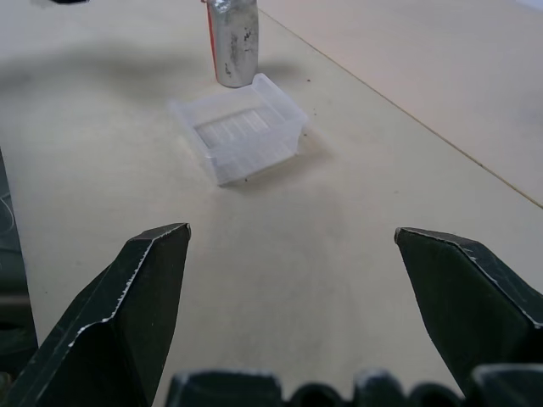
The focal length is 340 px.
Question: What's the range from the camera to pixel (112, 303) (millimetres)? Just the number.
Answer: 59

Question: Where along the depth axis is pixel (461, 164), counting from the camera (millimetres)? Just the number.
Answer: 313

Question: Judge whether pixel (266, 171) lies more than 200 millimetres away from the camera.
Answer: Yes

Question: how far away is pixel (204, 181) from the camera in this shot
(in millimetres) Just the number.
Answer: 303

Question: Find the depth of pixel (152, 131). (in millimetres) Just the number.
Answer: 343

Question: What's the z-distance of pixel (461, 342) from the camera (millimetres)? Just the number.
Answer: 73

